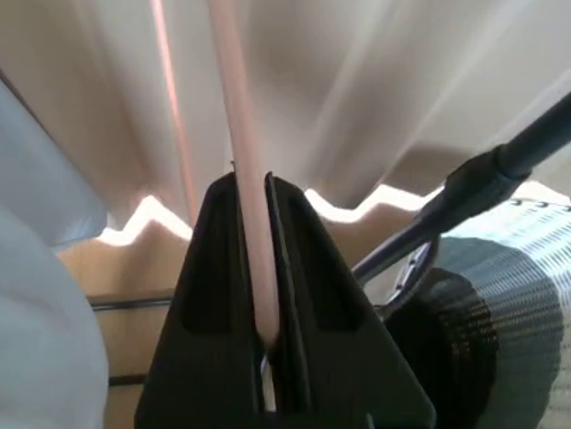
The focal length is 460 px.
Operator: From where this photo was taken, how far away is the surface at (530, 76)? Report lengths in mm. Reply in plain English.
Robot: Around 684 mm.
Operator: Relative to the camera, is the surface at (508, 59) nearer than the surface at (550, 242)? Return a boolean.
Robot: true
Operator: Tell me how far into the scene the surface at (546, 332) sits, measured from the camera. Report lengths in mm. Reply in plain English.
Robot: Roughly 807 mm.
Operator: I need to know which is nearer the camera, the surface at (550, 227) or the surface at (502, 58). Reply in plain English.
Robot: The surface at (502, 58) is in front.
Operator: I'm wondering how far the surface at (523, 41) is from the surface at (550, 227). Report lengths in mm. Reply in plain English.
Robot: About 289 mm, straight-line.
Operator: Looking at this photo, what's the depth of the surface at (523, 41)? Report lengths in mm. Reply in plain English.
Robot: It's roughly 597 mm from the lens.
